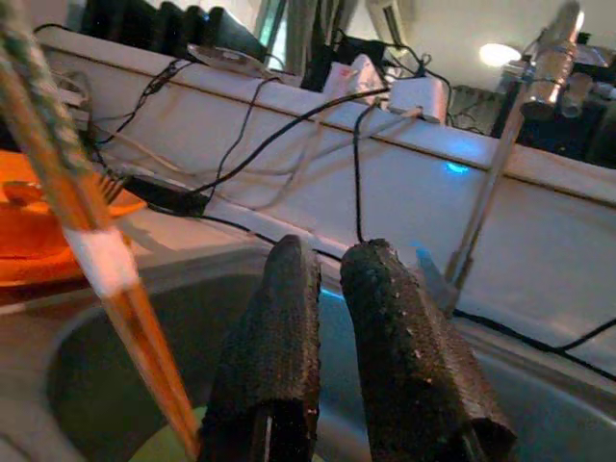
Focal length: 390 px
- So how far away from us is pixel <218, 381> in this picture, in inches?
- The camera is 2.5 inches from pixel <218, 381>.
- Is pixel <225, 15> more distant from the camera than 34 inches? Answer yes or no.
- no
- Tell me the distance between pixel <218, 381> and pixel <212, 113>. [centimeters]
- About 61.4 centimeters, straight-line.
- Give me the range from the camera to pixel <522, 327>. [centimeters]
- I'd estimate 48.8 centimeters.
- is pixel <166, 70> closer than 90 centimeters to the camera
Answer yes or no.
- yes
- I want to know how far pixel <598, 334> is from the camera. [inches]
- Roughly 17.8 inches.
